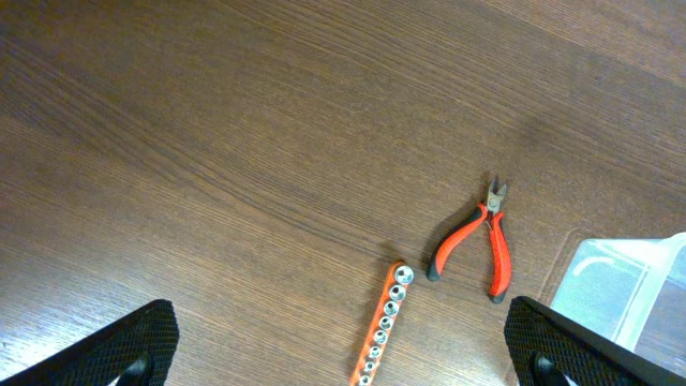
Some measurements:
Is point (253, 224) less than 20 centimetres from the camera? no
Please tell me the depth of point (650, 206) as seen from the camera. 32.9 centimetres
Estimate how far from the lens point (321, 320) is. 31.3 centimetres
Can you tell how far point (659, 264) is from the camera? 22.5 centimetres
